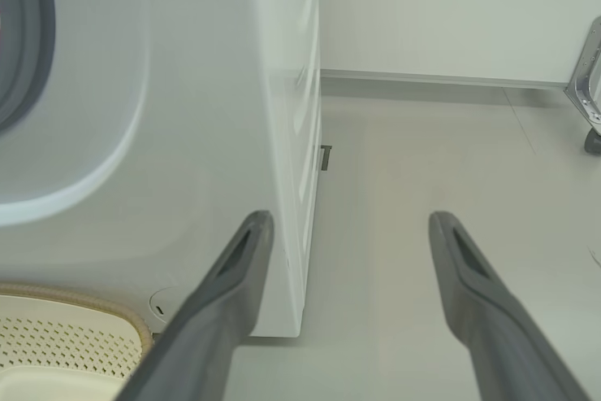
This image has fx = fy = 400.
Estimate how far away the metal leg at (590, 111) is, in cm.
81.7
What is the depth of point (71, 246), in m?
0.352
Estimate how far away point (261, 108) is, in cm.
25.4
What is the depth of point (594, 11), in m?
0.761
